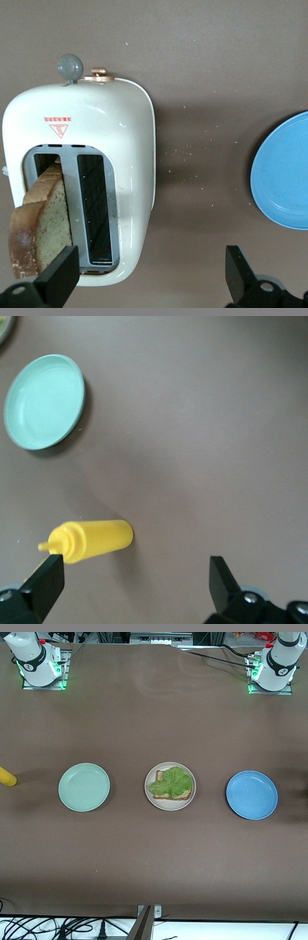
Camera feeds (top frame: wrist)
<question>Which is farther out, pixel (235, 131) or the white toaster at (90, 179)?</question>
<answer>pixel (235, 131)</answer>
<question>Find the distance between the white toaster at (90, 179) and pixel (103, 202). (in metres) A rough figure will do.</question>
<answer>0.05 metres</answer>
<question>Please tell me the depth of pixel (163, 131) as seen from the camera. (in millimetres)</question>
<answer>384 millimetres</answer>
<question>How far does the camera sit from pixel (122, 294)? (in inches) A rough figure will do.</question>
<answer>20 inches</answer>
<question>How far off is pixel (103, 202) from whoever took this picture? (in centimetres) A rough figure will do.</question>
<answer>31 centimetres</answer>
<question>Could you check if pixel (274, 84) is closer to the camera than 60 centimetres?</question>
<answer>yes</answer>
